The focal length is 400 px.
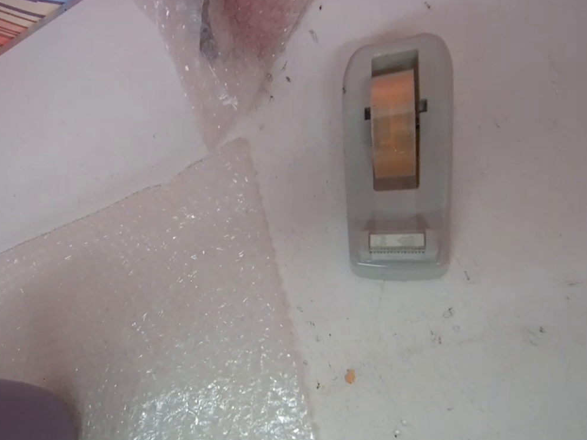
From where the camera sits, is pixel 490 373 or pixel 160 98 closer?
pixel 490 373

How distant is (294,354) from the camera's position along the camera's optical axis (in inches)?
9.81

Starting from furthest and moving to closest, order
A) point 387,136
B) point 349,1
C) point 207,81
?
point 349,1
point 207,81
point 387,136

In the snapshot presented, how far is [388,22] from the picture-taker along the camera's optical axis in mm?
297

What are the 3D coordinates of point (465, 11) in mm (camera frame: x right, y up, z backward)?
(107, 124, -285)

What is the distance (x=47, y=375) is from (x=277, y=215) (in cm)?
22.1

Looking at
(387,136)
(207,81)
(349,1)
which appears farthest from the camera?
(349,1)

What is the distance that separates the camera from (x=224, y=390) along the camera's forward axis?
0.252m

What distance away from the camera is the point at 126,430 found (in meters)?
0.260

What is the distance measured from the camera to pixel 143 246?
29.7 centimetres

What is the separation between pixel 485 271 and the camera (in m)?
0.238

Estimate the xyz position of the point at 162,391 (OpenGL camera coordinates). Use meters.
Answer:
(-0.093, -0.113, -0.262)

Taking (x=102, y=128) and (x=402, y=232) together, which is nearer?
(x=402, y=232)

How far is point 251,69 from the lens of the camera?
0.277 meters

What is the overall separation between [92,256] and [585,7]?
1.193 feet

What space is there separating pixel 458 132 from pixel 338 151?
0.072m

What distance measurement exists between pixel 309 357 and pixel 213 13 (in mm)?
203

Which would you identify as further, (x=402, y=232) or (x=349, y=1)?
(x=349, y=1)

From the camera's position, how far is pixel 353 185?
0.232 metres

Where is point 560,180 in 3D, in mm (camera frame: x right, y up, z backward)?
(142, 19, -243)

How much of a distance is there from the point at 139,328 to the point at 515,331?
0.777 ft

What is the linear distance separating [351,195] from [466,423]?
12.8 cm

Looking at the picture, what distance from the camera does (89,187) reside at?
1.075 ft
